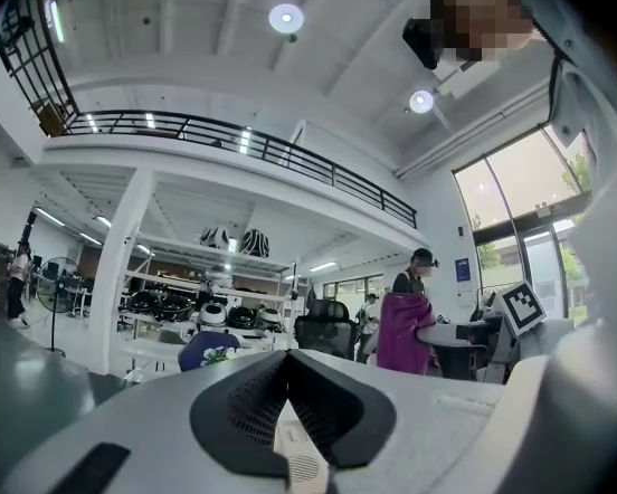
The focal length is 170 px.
proximity winner the surface at (390, 123) vs the cloth seen at (405, 332)	The cloth seen at (405, 332)
d(the surface at (354, 294), the cloth seen at (405, 332))	5.33 m
the surface at (195, 276) z-depth	5.30 m
the surface at (140, 237) z distance from camera	1.29 m
